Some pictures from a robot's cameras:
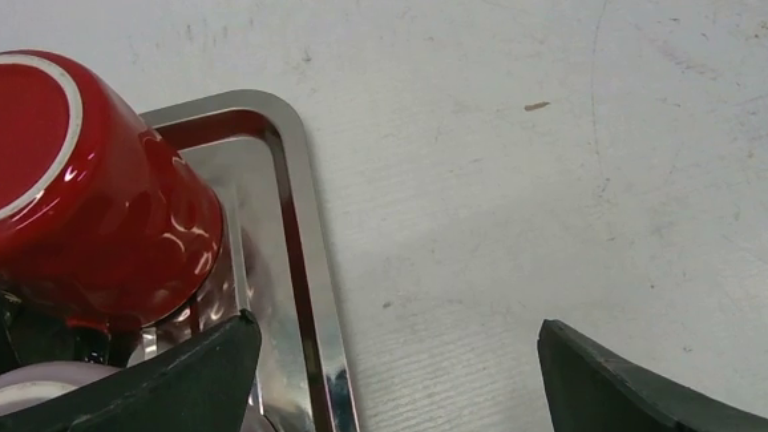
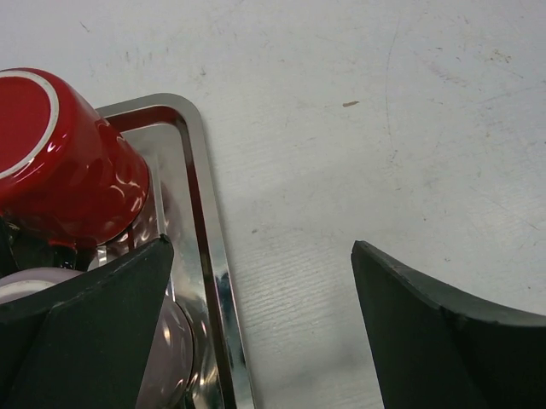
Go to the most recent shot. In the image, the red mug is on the left.
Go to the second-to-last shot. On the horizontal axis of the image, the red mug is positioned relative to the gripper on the left.
